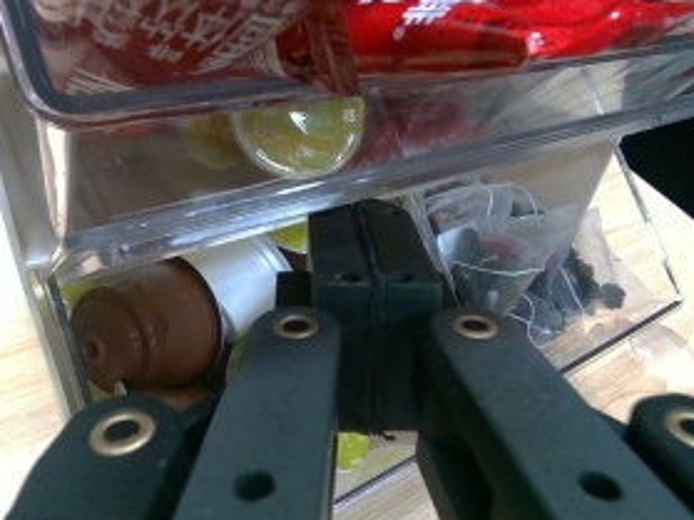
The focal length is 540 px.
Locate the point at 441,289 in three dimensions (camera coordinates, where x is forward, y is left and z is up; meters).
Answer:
(0.091, -0.016, -0.005)

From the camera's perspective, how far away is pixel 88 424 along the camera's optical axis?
2.37 inches

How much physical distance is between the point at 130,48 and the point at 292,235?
0.147 m

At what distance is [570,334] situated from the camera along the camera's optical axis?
0.858 ft

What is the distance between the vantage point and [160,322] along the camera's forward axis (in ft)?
0.563

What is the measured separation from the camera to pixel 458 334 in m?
0.079

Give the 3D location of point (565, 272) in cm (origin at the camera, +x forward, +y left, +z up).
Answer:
(27.2, -10.7, -0.6)

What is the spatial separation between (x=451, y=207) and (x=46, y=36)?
21.0 centimetres

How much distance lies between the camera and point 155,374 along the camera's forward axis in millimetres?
170

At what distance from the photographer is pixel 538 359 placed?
7.3cm

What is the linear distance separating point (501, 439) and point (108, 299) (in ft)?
0.470

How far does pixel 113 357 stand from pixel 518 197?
0.207 m

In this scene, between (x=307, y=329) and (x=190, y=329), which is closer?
(x=307, y=329)

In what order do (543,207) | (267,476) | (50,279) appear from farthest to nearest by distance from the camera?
(543,207) > (50,279) > (267,476)

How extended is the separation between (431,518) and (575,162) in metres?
0.187

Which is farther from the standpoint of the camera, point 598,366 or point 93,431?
point 598,366

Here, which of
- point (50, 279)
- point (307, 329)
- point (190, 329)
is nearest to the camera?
point (307, 329)

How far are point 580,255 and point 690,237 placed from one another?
0.224 m

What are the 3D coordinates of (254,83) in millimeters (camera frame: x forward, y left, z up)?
(64, 11, 21)

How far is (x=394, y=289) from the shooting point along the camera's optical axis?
0.294 ft

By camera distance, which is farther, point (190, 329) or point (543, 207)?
point (543, 207)

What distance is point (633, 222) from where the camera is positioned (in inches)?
10.75

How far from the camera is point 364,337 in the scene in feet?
0.300
